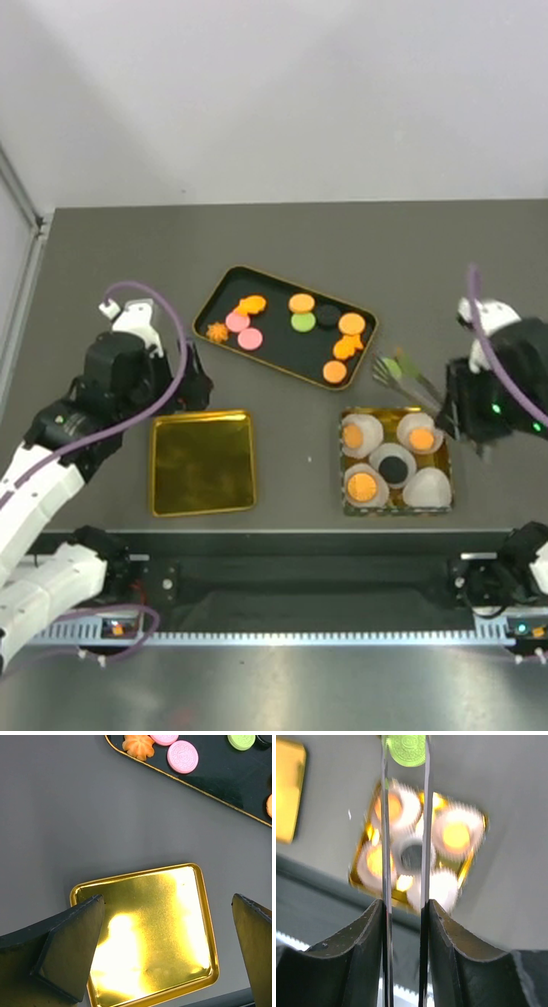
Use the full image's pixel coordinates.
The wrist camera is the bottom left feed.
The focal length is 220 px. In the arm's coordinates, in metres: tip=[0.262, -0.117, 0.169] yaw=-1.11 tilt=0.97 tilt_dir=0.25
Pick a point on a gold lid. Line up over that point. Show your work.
Gold lid: at (146, 927)
Where the gripper would land: (136, 892)
Error right in the image ≈ 0.014 m
Error up in the image ≈ -0.047 m
Image right, in the arm's axes = (cos(yaw), sin(yaw)) = (cos(-1.11), sin(-1.11)) = (0.445, -0.896)
Image up, in the arm's axes = (-sin(yaw), cos(yaw)) = (0.896, 0.445)
Move = error right × image right + error up × image up = 0.014 × (0.445, -0.896) + (-0.047) × (0.896, 0.445) = (-0.036, -0.033) m
Target = tip + move = (0.262, -0.117) + (-0.036, -0.033) = (0.226, -0.150) m
Length of the move = √((-0.036)² + (-0.033)²) = 0.049 m
Lined up before the move (within 0.02 m)? 0.049 ≥ 0.02, so no
